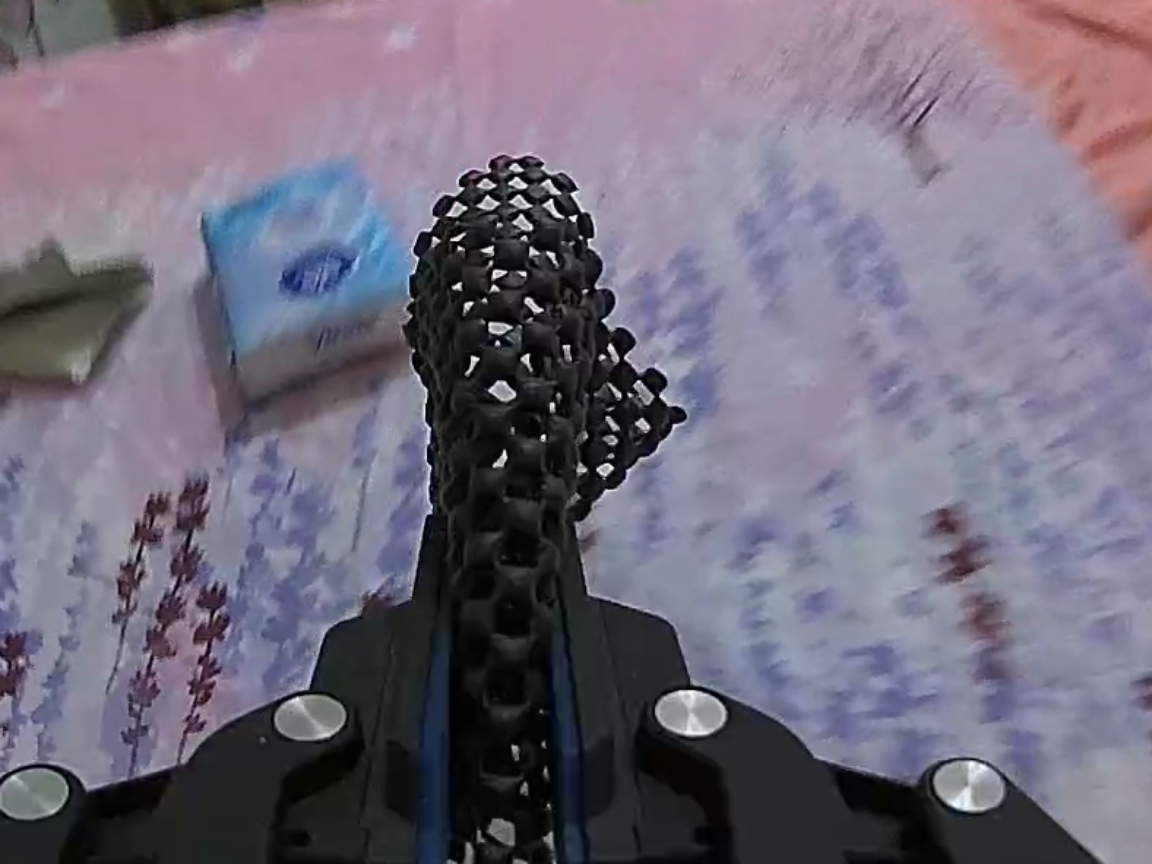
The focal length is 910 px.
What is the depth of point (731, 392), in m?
0.214
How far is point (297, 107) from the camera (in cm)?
35.0
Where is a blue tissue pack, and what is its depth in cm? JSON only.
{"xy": [312, 275], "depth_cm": 23.6}
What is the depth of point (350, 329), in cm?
23.6
